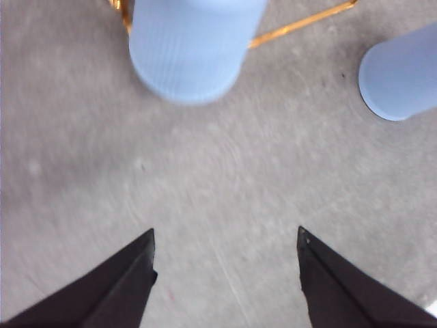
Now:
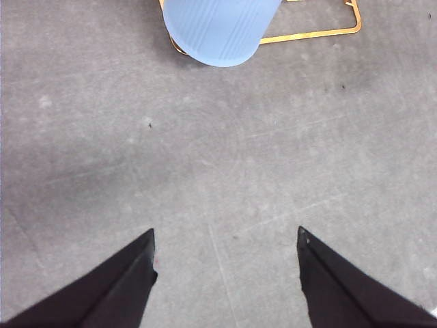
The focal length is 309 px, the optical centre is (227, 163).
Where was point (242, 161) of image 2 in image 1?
[241, 182]
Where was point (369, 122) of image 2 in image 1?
[374, 109]
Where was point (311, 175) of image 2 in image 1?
[314, 181]
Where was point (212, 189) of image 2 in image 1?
[215, 217]
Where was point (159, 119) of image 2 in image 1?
[150, 158]
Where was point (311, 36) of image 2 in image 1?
[300, 25]
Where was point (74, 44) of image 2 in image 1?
[49, 99]
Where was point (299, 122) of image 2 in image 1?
[297, 127]
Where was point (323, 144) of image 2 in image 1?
[325, 145]
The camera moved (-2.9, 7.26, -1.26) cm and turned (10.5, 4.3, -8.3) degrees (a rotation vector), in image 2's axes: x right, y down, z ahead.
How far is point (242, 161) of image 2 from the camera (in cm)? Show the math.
Match in image 1: (241, 182)
Lens distortion: small
Corrected for the turn = (241, 182) rotated by (-10.5, -4.3, 8.3) degrees = (211, 240)
Parallax in y = 240 - 161 = 79 px
Pixels from centre = 240 - 163 = 77 px
Depth = (focal length × move down - pixels from centre × move ahead) / parallax = (309 × 7.26 - 77 × (-1.26)) / 79 = (2243.34 - (-97.02)) / 79 = 2340.36 / 79 = 29.6 cm
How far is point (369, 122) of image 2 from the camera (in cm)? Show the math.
Match in image 1: (374, 109)
Lens distortion: small
Corrected for the turn = (374, 109) rotated by (-10.5, -4.3, 8.3) degrees = (347, 186)
Parallax in y = 186 - 122 = 64 px
Pixels from centre = 186 - 163 = 23 px
Depth = (focal length × move down - pixels from centre × move ahead) / parallax = (309 × 7.26 - 23 × (-1.26)) / 64 = (2243.34 - (-28.98)) / 64 = 2272.32 / 64 = 35.5 cm
